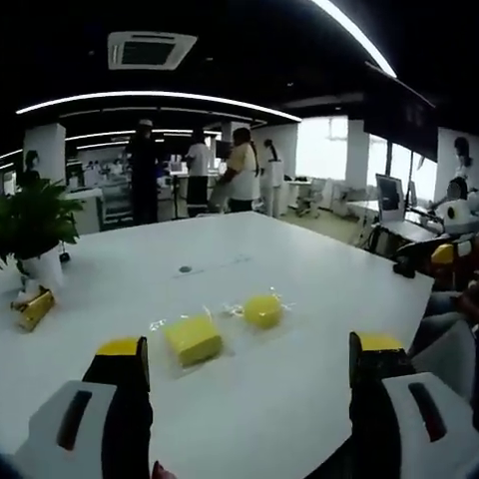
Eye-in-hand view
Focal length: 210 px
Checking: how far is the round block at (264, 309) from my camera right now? 16.3 inches.
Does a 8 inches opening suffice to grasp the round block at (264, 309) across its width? Yep.
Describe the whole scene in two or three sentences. A white table fills the foreground, with a square and a round yellow item in clear plastic near the middle and a potted green plant and a gold-coloured object on the left. Black and white gripper parts with yellow tips come in from the bottom on both sides. Behind the table is an office with a dark ceiling, bright strip lights, several standing people and desks by the windows.
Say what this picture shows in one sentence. Two gripper jaws with yellow tips reach over a white table holding two yellow items in clear wrapping, with people standing in an office behind it.
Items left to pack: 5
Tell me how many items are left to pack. 5 items
